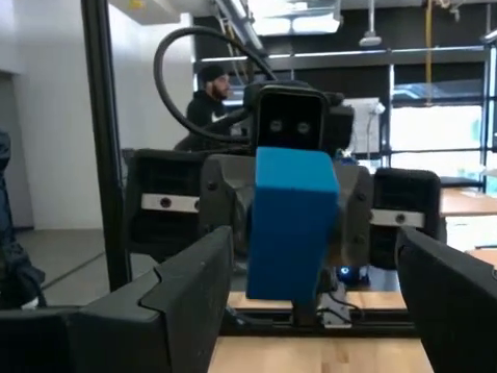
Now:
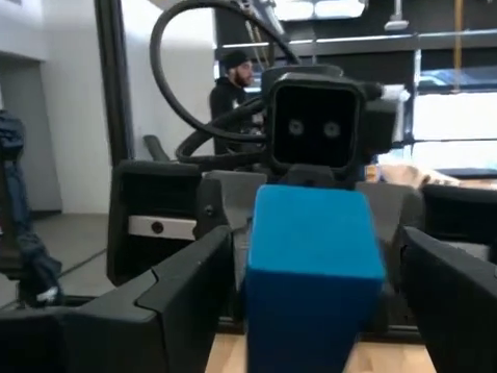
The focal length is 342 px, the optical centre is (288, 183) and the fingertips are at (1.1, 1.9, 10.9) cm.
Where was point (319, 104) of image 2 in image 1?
[294, 108]
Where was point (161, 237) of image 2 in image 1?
[169, 210]
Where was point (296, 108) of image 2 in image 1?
[277, 111]
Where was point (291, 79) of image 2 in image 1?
[273, 88]
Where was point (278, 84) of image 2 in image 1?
[262, 92]
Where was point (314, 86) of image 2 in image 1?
[291, 94]
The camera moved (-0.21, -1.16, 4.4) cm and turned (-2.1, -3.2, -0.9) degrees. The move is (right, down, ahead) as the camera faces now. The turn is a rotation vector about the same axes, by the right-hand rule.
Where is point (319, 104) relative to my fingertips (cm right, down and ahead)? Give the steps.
Match in image 1: (294, 108)
Lens distortion: small
With the camera's turn undone = (294, 108) rotated by (2.1, 3.2, 0.9) degrees = (315, 95)
Parallax in y = 95 - 104 = -9 px, too small to triangulate
Depth by eye ≈ 17.6 cm
Right of the camera = (x - centre x) * depth / focal length = (319 - 288) * 17.6 / 342 = 1.6 cm
Down from the camera = (y - centre y) * depth / focal length = (104 - 183) * 17.6 / 342 = -4.1 cm
From the fingertips = (right, down, depth) - fingertips = (1.6, -4.1, 17.6) - (1.1, 1.9, 10.9) = (0.5, -6.0, 6.7) cm
Would the fingertips close on that exact spot? no
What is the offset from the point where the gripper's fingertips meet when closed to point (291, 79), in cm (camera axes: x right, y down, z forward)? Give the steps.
Match in image 1: (273, 88)
Lens distortion: small
With the camera's turn undone = (273, 88) rotated by (2.1, 3.2, 0.9) degrees = (294, 74)
Parallax in y = 74 - 79 = -5 px, too small to triangulate
Depth by eye ≈ 17.2 cm
Right of the camera = (x - centre x) * depth / focal length = (291 - 288) * 17.2 / 342 = 0.2 cm
Down from the camera = (y - centre y) * depth / focal length = (79 - 183) * 17.2 / 342 = -5.2 cm
From the fingertips = (right, down, depth) - fingertips = (0.2, -5.2, 17.2) - (1.1, 1.9, 10.9) = (-0.9, -7.1, 6.3) cm
Would the fingertips close on that exact spot? no
